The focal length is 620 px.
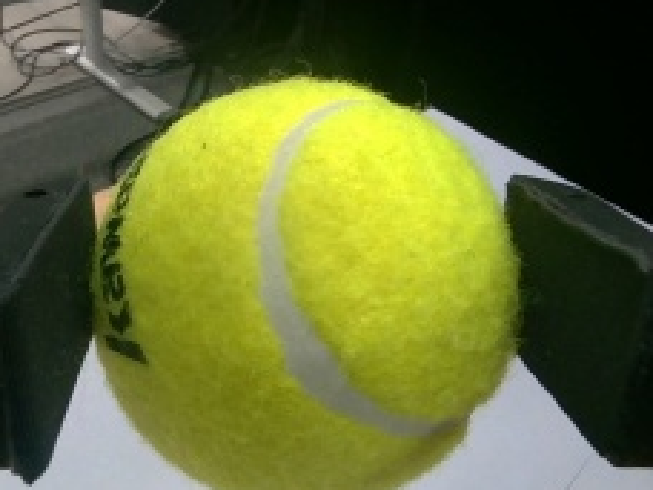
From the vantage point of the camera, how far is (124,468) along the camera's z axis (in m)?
0.312

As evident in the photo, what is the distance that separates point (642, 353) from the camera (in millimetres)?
81

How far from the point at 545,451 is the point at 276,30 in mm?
1637

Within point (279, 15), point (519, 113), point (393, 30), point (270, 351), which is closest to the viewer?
point (270, 351)

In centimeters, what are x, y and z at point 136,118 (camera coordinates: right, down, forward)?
(-58.3, -38.5, 186.2)

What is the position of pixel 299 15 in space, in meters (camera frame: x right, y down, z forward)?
(-0.075, -0.589, 1.627)

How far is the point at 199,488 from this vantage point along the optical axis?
12.31 inches

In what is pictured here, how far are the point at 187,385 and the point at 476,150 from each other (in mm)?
585

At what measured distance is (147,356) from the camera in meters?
0.089

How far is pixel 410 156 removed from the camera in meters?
0.092

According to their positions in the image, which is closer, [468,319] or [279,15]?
[468,319]

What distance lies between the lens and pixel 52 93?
1.898 metres

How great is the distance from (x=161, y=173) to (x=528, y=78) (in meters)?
1.278

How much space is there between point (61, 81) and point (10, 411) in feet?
6.974

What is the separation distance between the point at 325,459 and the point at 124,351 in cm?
3.4

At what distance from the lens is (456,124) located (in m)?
0.669

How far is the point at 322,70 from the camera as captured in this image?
66.39 inches

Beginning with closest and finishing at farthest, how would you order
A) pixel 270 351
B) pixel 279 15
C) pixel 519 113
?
pixel 270 351 < pixel 519 113 < pixel 279 15

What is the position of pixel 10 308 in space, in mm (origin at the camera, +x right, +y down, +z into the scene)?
(-38, 8, 71)

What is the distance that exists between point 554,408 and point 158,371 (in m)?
0.366

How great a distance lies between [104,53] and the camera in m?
1.999

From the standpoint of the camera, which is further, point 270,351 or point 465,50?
point 465,50
